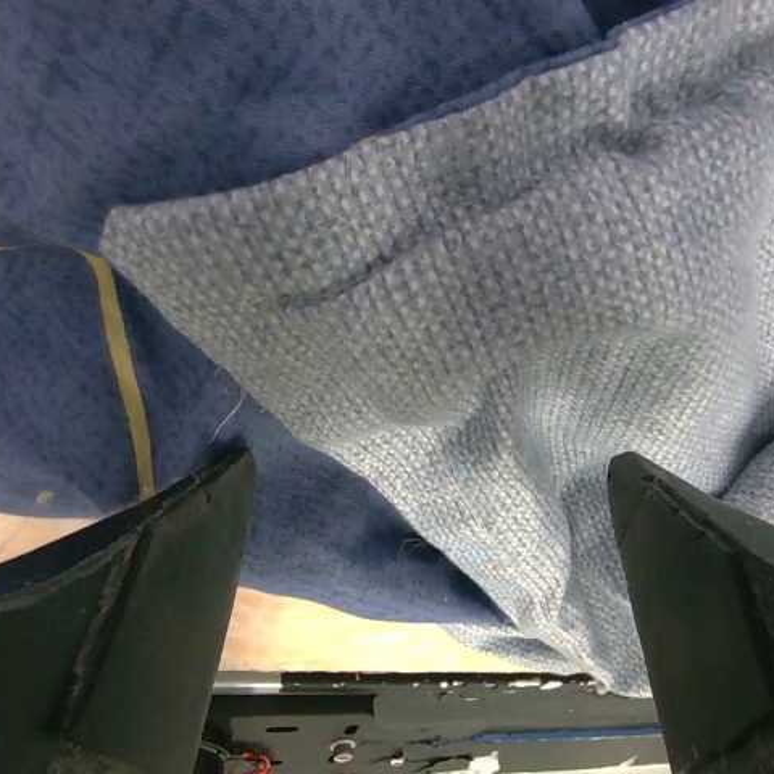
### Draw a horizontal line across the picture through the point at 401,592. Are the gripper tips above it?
yes

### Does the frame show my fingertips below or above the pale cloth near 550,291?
below

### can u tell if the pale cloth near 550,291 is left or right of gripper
right

